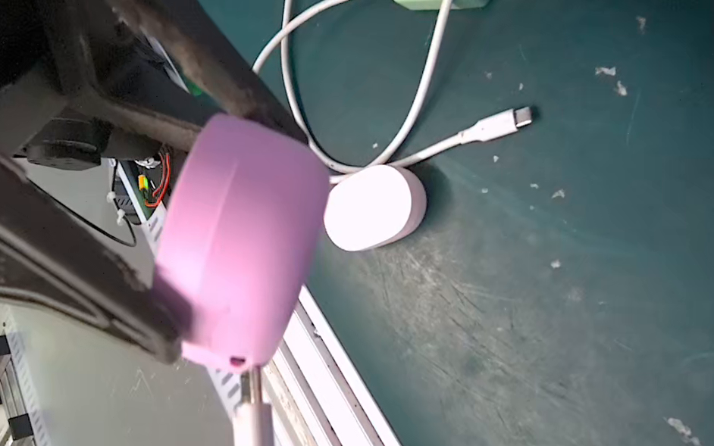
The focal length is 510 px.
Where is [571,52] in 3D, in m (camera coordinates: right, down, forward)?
(0.096, -0.074, 0.269)

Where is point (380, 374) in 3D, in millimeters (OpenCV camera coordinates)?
(12, 87, 322)

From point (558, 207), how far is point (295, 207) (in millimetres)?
212

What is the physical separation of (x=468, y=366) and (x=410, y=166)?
109 mm

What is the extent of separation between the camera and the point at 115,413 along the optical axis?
493mm

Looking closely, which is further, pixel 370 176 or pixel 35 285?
pixel 370 176

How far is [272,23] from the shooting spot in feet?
1.218

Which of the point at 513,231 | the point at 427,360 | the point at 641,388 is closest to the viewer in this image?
the point at 641,388

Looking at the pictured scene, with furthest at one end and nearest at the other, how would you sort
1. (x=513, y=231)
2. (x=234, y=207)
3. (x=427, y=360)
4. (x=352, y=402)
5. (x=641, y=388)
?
(x=352, y=402) > (x=427, y=360) > (x=513, y=231) > (x=641, y=388) > (x=234, y=207)

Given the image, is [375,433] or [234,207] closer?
[234,207]

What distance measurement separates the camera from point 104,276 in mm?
76

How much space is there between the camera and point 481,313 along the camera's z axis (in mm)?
290

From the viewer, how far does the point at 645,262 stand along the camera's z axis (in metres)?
0.253

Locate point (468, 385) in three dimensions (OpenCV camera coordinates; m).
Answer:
(0.057, 0.083, 0.293)

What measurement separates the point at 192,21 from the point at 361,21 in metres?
0.244

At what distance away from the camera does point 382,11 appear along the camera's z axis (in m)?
0.323

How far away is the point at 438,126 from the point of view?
303 millimetres

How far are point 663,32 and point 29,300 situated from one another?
0.264 metres

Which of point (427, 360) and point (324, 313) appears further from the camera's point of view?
point (324, 313)

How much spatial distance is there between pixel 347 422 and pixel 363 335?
5.6 cm

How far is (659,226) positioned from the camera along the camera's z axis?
251 millimetres

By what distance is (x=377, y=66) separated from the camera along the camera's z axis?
0.324 meters

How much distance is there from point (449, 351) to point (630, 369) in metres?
0.082
